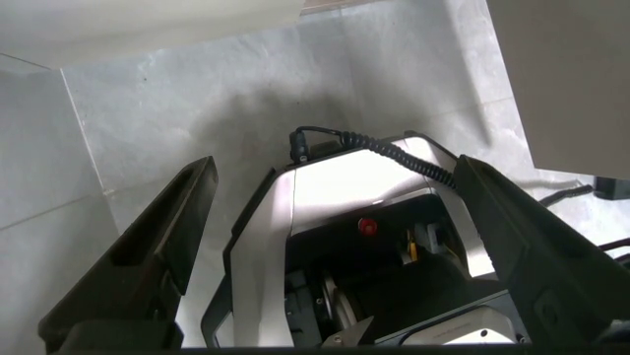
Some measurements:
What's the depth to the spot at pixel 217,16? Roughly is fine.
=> 42 cm
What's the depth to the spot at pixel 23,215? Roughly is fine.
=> 41 cm
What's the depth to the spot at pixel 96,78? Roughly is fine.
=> 58 cm
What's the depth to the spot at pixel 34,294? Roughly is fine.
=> 40 cm
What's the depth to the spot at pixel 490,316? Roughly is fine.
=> 33 cm
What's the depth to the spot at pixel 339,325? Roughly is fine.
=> 40 cm
